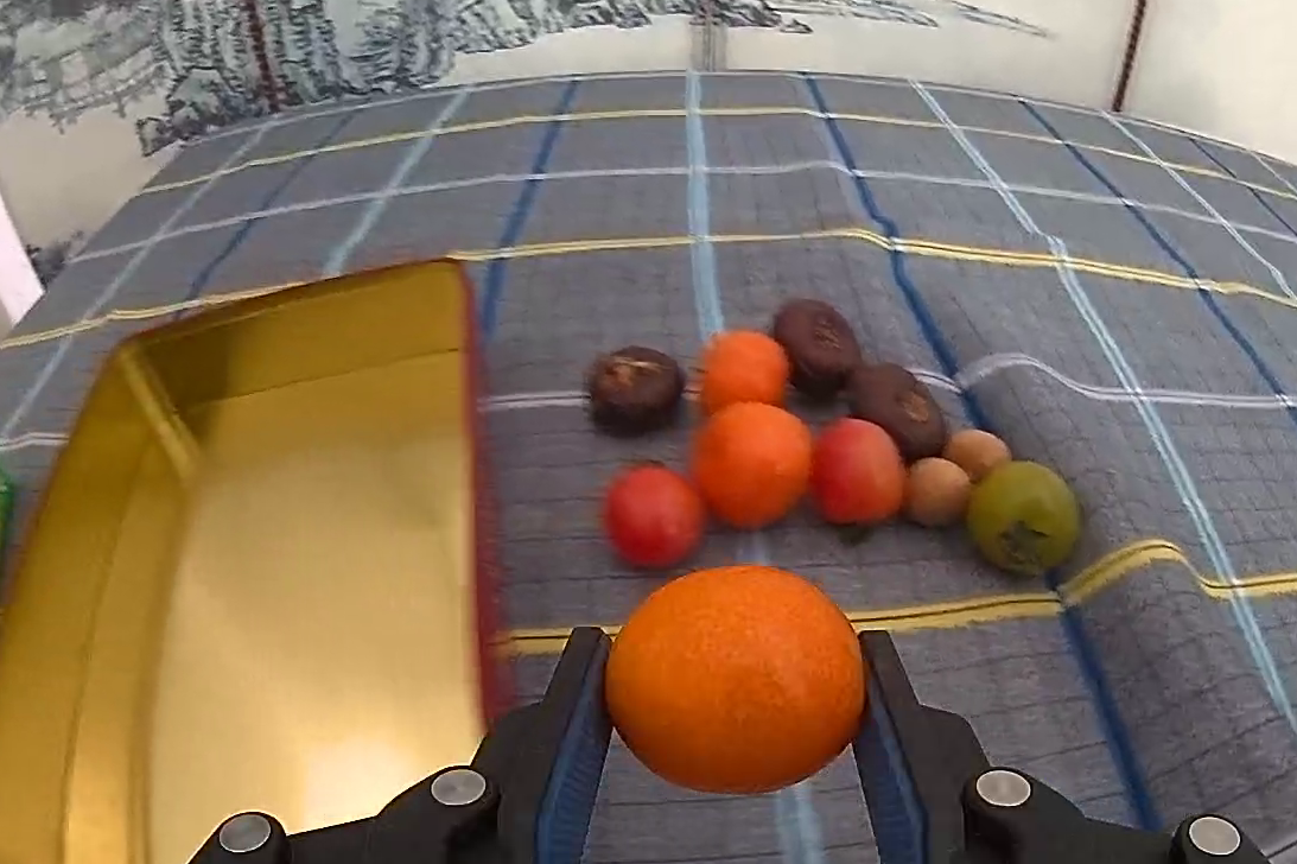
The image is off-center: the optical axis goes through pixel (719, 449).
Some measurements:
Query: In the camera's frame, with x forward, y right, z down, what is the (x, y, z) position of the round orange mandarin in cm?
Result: [9.7, 0.1, 3.0]
